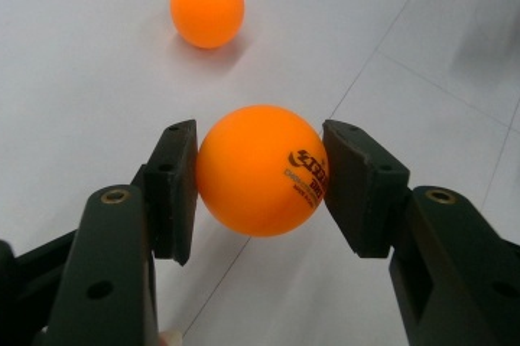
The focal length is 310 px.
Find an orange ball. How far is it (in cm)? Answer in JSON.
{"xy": [262, 170], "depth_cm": 7.4}
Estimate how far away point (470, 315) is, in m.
0.050
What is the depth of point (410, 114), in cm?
18.4
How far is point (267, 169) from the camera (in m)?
0.074
